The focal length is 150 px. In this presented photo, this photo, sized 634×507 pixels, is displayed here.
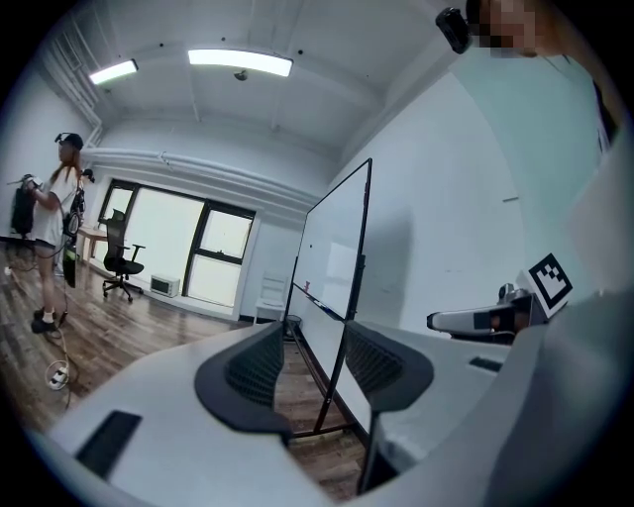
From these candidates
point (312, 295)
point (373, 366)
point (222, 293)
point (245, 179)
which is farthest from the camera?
point (222, 293)

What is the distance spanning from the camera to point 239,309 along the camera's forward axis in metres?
2.08

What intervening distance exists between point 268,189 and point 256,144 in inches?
39.79

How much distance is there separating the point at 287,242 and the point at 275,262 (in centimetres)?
39.0

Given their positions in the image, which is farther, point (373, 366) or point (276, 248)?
point (276, 248)

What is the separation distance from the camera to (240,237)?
243.6 centimetres

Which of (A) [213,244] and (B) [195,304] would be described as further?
(A) [213,244]

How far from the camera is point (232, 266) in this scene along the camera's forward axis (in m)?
2.35

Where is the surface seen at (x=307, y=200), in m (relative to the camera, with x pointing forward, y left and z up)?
(2.233, 0.134, 0.766)

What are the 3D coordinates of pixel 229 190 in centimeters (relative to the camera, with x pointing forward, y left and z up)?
(215.4, 141.5, 97.4)

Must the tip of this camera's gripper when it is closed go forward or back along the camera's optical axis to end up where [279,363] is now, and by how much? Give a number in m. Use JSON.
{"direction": "back", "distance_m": 0.023}

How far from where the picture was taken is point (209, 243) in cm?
226.7

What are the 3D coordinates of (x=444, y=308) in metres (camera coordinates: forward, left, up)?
(0.518, -0.562, -0.256)

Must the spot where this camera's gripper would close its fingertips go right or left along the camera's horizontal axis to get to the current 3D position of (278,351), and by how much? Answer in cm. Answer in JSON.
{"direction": "left", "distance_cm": 3.3}

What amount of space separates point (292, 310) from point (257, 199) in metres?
1.91

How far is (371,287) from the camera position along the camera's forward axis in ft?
3.28

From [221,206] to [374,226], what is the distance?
2.52 m

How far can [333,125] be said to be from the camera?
211.6 centimetres

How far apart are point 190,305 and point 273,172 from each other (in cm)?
250.1

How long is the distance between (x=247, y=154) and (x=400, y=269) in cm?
270.9

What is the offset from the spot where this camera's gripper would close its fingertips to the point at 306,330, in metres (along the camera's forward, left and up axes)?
(1.785, 0.140, -1.035)

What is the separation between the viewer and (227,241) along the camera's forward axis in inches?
93.02

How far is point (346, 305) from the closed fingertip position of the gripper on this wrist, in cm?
65.1

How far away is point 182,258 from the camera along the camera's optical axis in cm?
205.9

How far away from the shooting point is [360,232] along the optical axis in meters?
0.74

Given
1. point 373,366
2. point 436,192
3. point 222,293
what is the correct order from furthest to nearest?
point 222,293 > point 436,192 > point 373,366

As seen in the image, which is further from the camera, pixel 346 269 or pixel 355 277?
pixel 346 269
